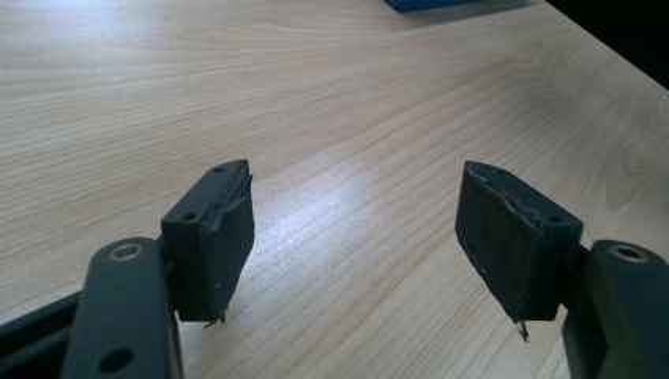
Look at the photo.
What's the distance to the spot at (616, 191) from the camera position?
The spot at (616, 191) lies at roughly 238 mm from the camera.

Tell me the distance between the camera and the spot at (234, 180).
The spot at (234, 180) is at a depth of 92 mm.

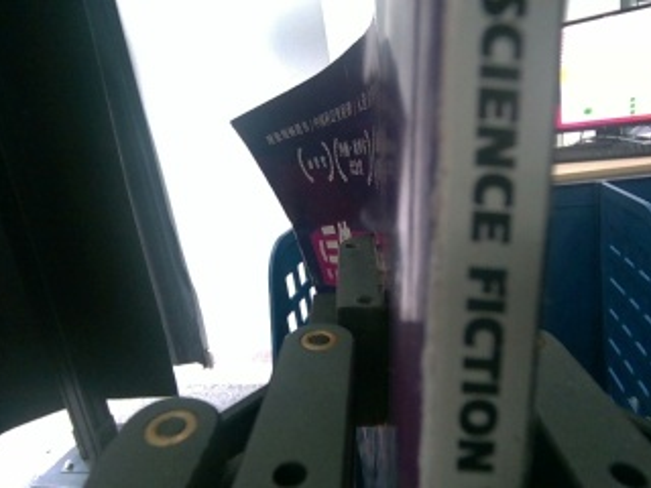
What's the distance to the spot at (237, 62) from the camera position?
The spot at (237, 62) lies at roughly 1742 mm from the camera.

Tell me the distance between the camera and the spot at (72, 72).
The spot at (72, 72) is at a depth of 1280 mm.

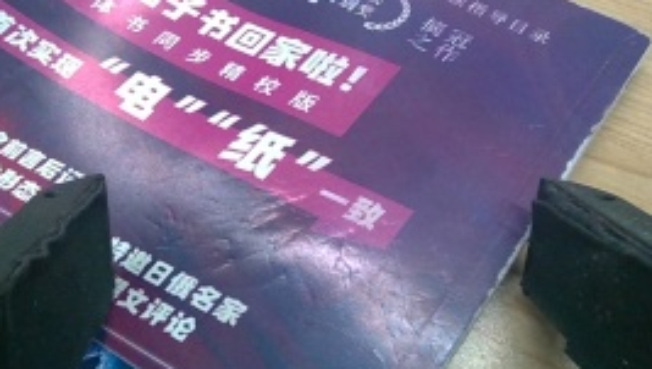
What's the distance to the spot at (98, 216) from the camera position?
The spot at (98, 216) lies at roughly 78 mm from the camera.

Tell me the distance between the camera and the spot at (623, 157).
The spot at (623, 157) is at a depth of 121 mm.

